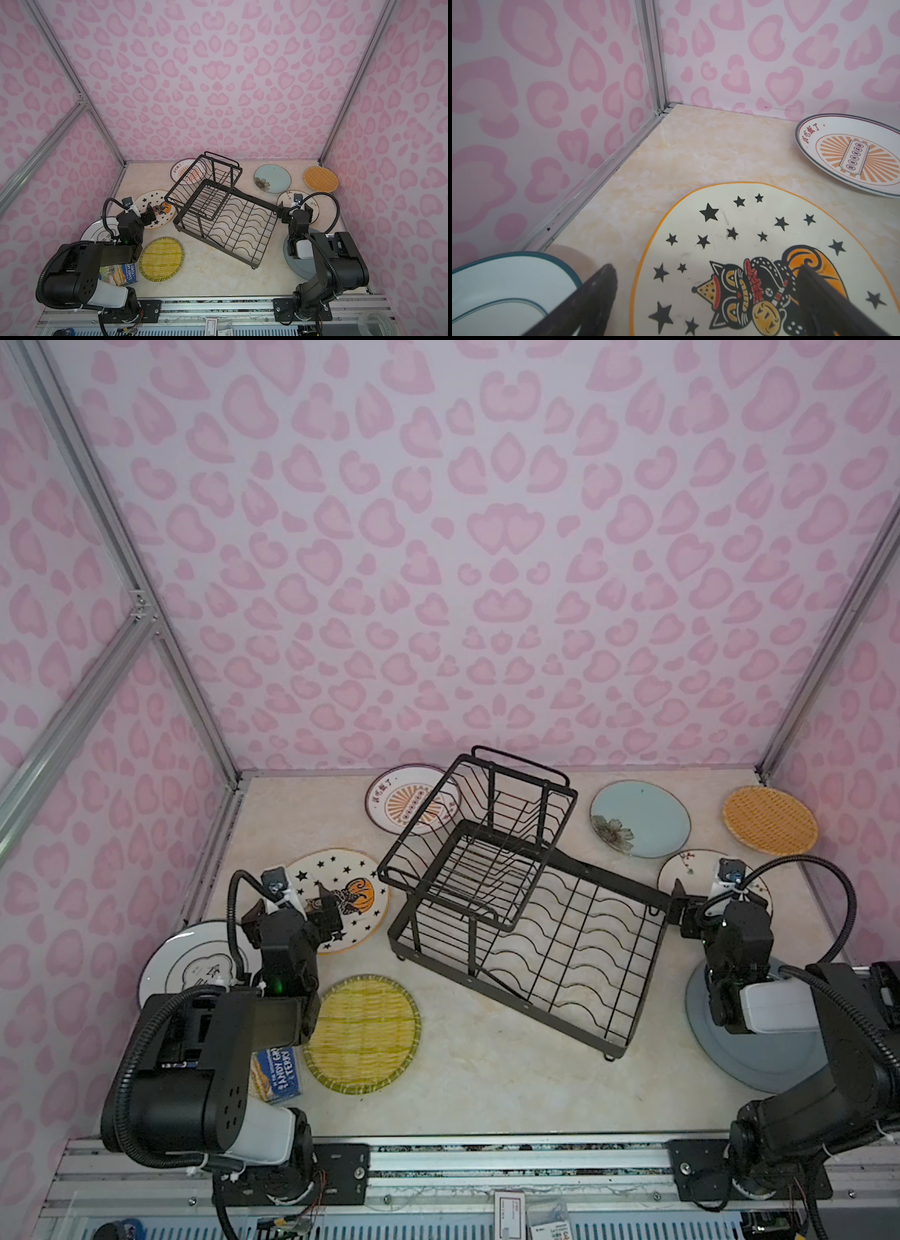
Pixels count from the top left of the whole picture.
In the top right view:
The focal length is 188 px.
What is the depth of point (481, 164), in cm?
20.9
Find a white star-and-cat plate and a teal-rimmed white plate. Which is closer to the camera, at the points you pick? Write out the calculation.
White star-and-cat plate: pixel (748, 247), depth ≈ 20.3 cm
Teal-rimmed white plate: pixel (500, 287), depth ≈ 16.8 cm
Depths: 16.8 < 20.3
Closer to the camera: teal-rimmed white plate
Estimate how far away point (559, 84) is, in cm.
27.1
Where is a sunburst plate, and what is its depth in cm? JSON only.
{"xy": [870, 157], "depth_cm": 31.1}
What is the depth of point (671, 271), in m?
0.18
